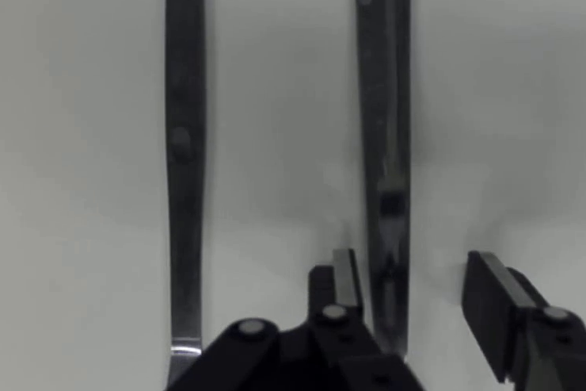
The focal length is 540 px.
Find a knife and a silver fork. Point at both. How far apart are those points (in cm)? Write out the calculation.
Knife: pixel (185, 158), depth ≈ 16.1 cm
Silver fork: pixel (386, 120), depth ≈ 15.9 cm
Gap across the image ≈ 6.0 cm
Depth gap = 16.1 - 15.9 = 0.2 cm
Total distance = sqrt(gap across the image^2 + depth gap^2) = sqrt(6.0^2 + 0.2^2) = 6.0 cm
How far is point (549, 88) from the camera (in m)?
0.160
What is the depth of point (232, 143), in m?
0.162
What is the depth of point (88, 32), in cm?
15.7
